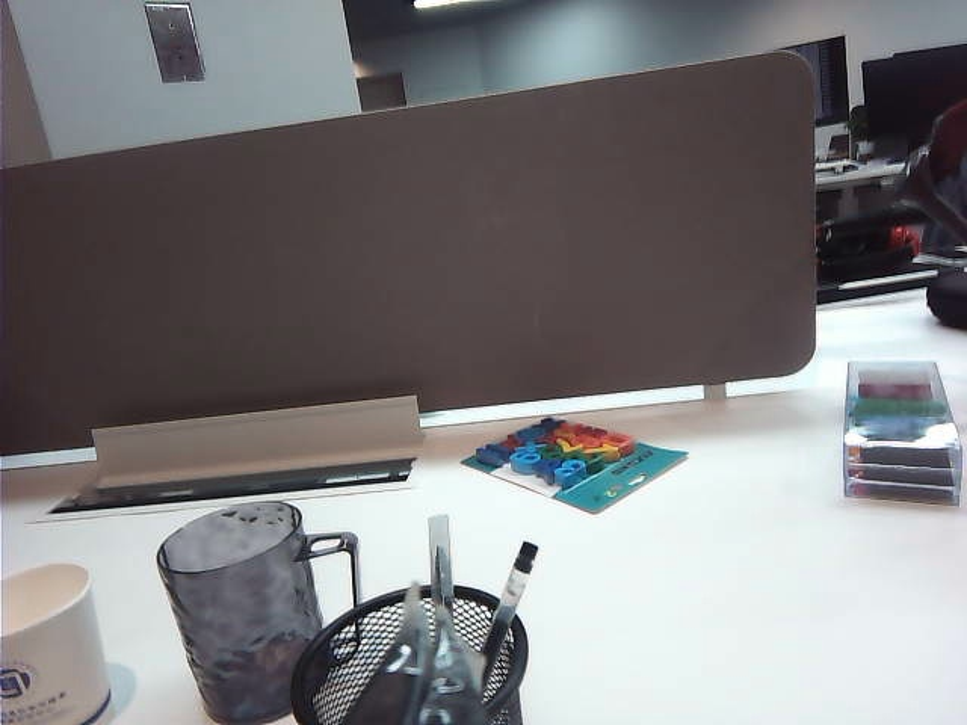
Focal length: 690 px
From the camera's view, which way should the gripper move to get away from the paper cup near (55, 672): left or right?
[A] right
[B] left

A

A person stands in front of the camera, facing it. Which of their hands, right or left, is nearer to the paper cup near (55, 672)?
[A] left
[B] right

B

